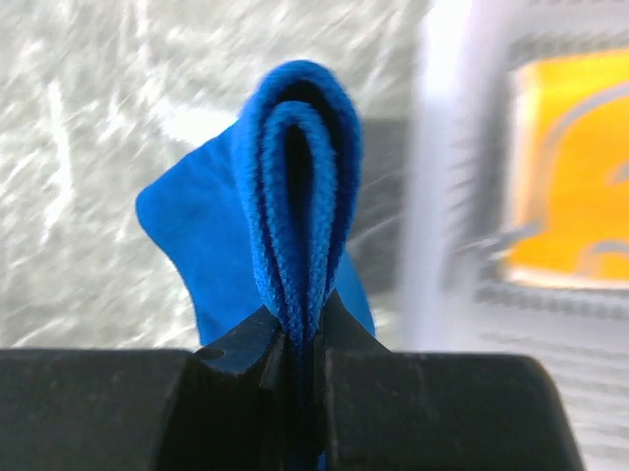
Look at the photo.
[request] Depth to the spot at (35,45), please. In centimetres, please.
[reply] Roughly 32.2cm.
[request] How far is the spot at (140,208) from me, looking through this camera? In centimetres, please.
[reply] Approximately 31.8cm.
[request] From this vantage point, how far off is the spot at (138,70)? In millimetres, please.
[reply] It's 302mm away.
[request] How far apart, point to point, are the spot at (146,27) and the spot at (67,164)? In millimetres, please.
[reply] Approximately 141mm.
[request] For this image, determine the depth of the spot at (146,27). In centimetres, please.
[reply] 29.3cm, roughly.
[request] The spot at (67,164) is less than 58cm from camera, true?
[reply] Yes
